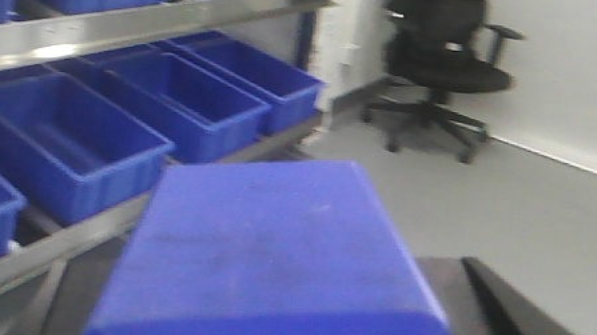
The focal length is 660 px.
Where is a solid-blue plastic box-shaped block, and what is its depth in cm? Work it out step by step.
Location: (267, 330)
Edge pixels: (92, 314), (442, 314)
Apparent size = 442 - 92 = 350 px
Actual size: about 4.0 cm
Depth = focal length * actual size / apparent size = 660 * 4.0 / 350 = 7.5 cm
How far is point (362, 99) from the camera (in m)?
3.41
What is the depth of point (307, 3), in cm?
219.0
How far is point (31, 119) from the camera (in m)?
1.84
